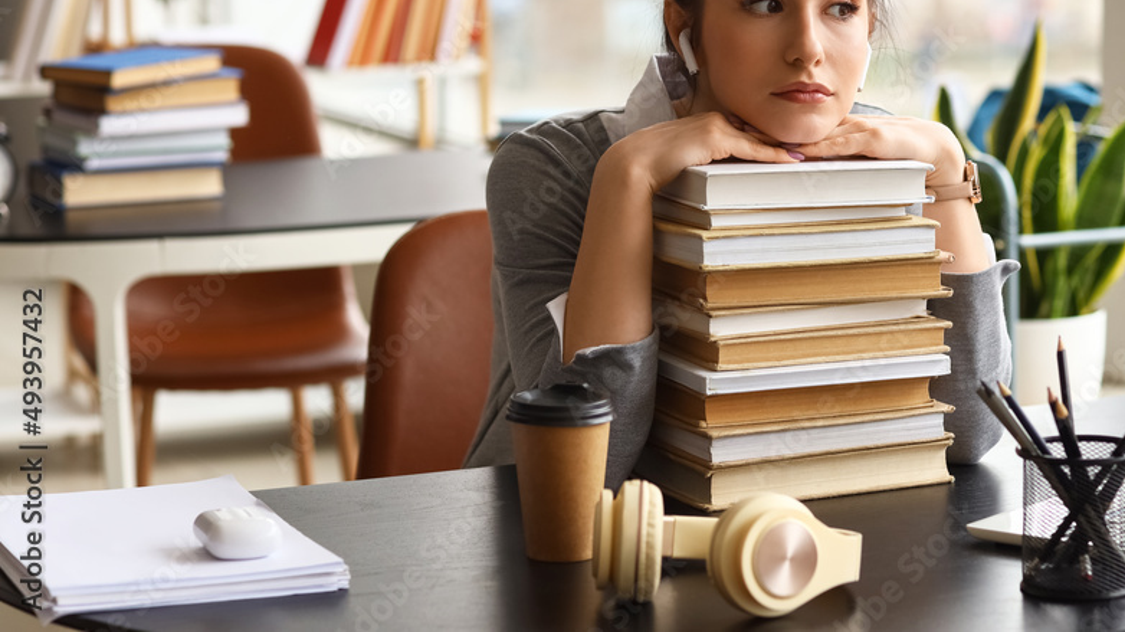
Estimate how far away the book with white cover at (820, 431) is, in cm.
127.1
